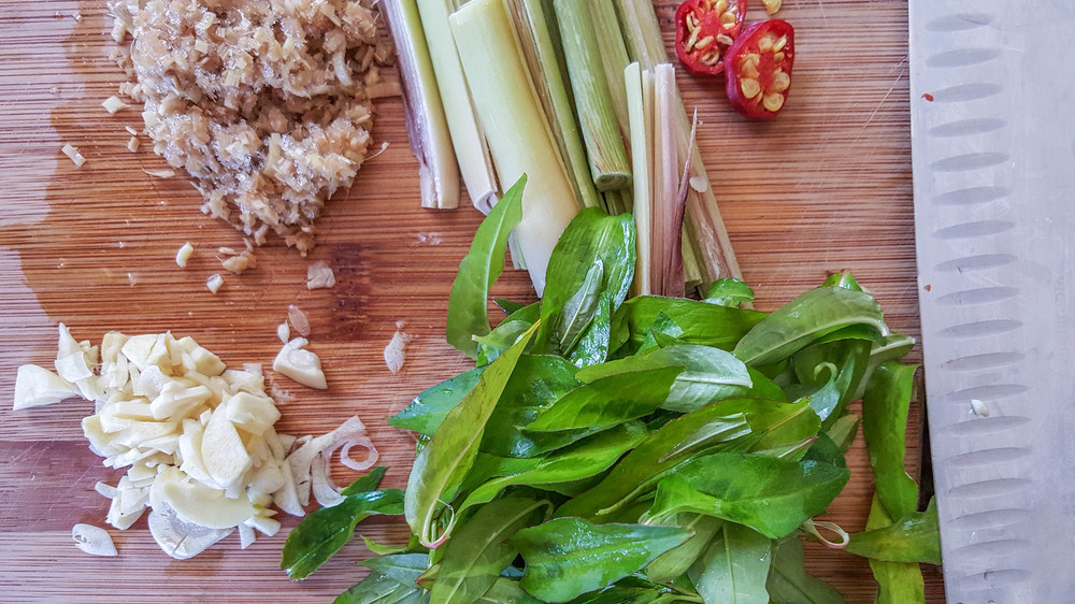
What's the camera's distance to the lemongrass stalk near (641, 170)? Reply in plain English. Depth: 19.3 centimetres.
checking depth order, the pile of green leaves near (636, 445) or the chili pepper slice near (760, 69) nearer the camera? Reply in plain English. I'd say the pile of green leaves.
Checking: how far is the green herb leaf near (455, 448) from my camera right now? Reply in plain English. Looks like 16.4 centimetres.
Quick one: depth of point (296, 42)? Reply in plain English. Estimated at 19.6 centimetres.
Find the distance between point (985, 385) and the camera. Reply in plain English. Its depth is about 19.5 centimetres.
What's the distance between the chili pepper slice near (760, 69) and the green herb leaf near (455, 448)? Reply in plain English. Estimated: 11.3 centimetres.
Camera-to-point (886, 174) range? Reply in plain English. Roughly 20.9 centimetres from the viewpoint.
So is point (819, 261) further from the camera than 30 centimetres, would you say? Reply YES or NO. NO
